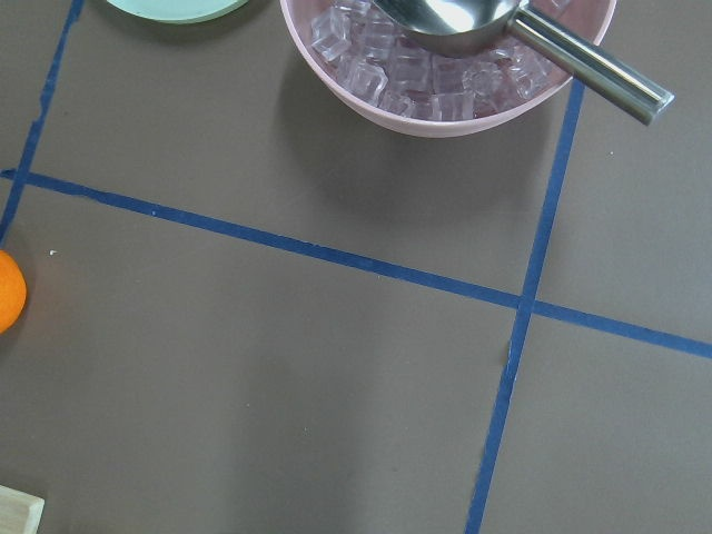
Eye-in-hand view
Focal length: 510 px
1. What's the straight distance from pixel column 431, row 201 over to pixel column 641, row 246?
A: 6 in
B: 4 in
A
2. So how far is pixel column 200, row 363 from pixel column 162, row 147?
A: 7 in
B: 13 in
A
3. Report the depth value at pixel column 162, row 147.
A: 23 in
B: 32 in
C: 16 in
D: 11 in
C
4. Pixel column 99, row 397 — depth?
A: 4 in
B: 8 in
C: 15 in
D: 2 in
C
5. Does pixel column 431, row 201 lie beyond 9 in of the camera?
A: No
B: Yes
B
